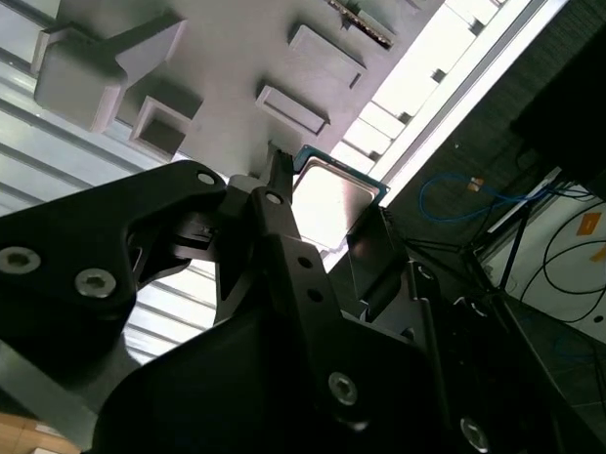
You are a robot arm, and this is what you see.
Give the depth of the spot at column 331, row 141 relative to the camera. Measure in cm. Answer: around 31.7 centimetres
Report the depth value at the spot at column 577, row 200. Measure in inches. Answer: around 47.4 inches
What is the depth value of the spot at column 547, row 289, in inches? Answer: around 56.7 inches
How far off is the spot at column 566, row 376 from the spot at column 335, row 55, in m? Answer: around 2.340 metres
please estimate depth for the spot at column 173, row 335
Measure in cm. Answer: around 45.9 centimetres
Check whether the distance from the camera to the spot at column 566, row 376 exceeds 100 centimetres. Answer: yes
